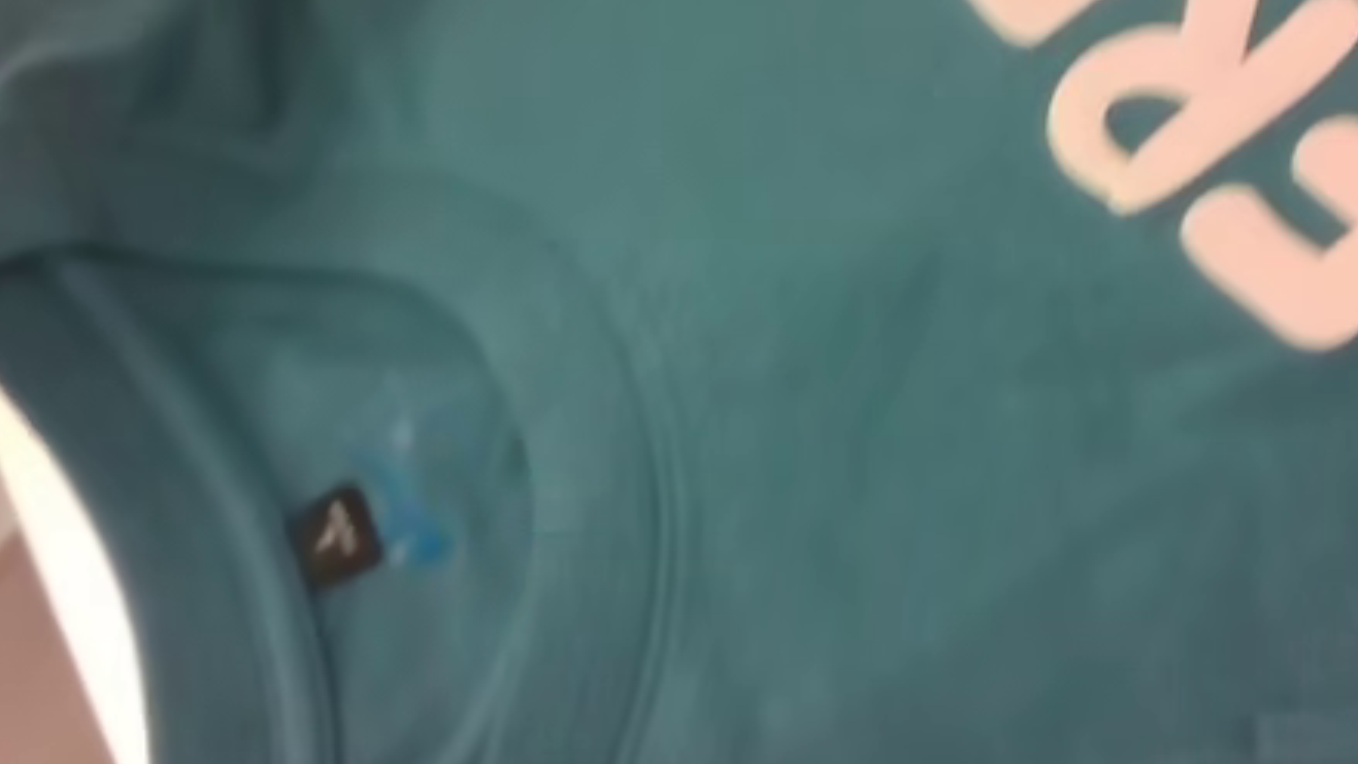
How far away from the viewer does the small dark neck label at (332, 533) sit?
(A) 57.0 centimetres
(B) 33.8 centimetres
(B) 33.8 centimetres
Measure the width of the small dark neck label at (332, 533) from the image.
1.5 centimetres.
